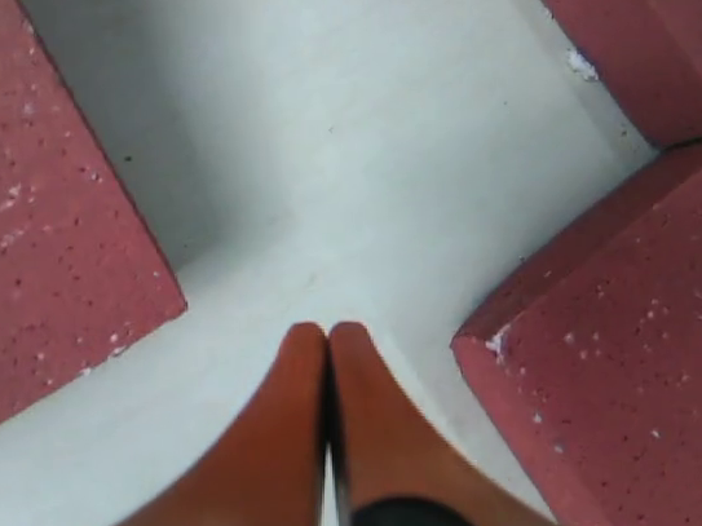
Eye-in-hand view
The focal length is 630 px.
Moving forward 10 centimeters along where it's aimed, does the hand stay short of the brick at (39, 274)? Nope.
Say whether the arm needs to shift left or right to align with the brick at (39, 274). Left.
